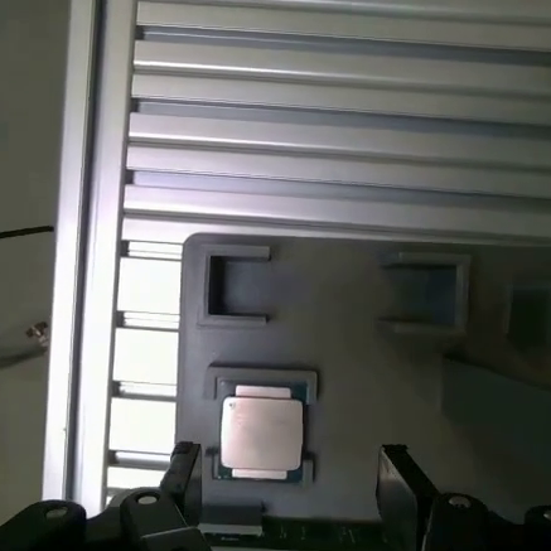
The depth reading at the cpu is 10 inches.
